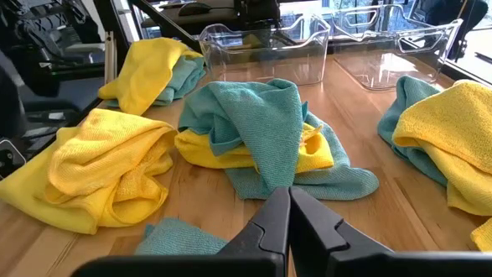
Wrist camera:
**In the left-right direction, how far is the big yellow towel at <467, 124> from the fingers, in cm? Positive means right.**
21.0

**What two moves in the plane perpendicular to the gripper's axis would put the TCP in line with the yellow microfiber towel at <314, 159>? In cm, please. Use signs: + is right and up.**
[4.0, -5.1]

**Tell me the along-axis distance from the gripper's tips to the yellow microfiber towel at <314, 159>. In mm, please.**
165

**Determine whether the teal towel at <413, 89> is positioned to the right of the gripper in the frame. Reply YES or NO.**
YES

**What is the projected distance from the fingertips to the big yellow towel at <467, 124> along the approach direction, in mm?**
192

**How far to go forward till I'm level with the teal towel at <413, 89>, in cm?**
28.6

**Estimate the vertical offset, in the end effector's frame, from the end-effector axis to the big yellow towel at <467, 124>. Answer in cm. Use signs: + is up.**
-2.1

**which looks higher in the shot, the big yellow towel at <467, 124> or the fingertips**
the big yellow towel at <467, 124>

